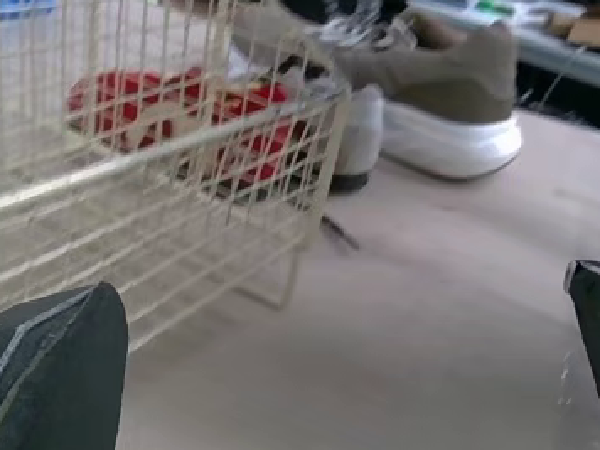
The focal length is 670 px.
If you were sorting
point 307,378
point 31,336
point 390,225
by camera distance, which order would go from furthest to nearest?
point 390,225 → point 307,378 → point 31,336

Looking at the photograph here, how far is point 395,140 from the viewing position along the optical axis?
1.628 feet

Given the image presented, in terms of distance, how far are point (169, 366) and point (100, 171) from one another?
101mm

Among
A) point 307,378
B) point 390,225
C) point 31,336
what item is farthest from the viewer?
point 390,225

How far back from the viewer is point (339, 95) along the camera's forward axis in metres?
0.273

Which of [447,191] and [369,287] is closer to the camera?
[369,287]

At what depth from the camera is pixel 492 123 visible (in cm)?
48.7

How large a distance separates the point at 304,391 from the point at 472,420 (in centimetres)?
6.6

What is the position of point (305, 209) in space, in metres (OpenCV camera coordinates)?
(0.003, -0.008, 0.344)

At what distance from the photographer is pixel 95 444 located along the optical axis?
78mm

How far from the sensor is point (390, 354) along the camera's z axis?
0.283 metres

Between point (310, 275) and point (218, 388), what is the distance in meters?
0.097

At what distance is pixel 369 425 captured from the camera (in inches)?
9.48

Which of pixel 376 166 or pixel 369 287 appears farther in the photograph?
pixel 376 166

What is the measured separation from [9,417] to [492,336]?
28.0 centimetres

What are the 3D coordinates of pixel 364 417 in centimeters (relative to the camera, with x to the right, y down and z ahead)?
(2.4, 7.1, 24.5)

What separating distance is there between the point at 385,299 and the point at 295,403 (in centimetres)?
9.5

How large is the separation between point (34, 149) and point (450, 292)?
0.815ft

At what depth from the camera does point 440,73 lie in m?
0.484

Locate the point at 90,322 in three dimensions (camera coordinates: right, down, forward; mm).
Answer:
(-26, 12, 81)

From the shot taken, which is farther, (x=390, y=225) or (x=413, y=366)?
(x=390, y=225)

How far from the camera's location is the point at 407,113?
1.614 feet

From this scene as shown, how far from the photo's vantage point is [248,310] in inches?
11.43
